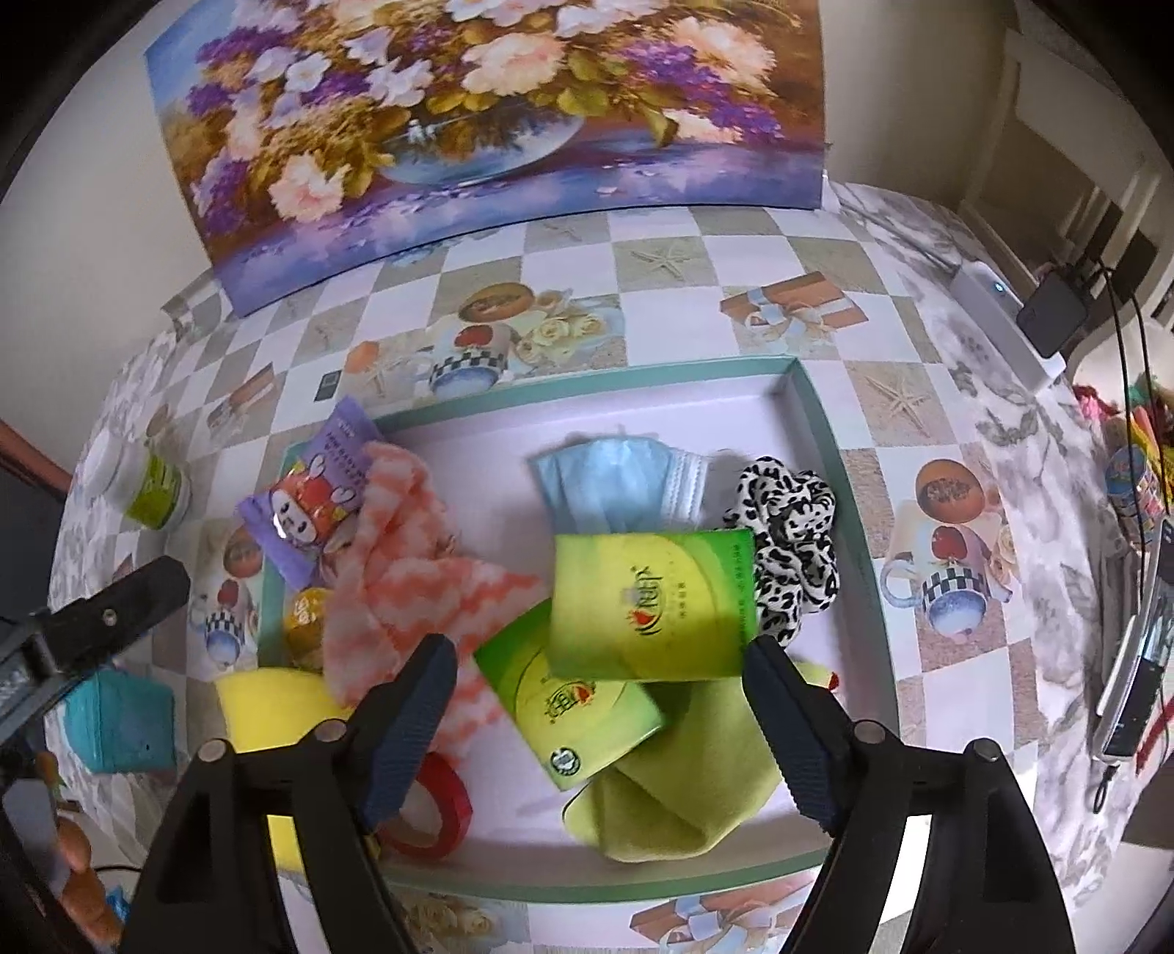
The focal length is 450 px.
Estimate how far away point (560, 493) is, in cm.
20.0
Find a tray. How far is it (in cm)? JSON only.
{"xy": [735, 412], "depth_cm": 22.6}
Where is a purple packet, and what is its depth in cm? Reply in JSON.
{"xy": [291, 518], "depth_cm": 19.0}
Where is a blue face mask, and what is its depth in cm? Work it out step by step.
Location: (609, 485)
Endpoints: (541, 487), (704, 481)
Size in the image = √((704 - 541)² + (487 - 481)²) = 163 px
True size ≈ 7.3 cm
Distance = focal length × true size / size in the image = 450 × 7.3 / 163 = 20.2 cm
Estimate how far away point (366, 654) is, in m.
0.14
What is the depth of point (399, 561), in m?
0.15
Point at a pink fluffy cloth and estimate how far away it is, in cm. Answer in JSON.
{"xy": [401, 588], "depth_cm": 15.0}
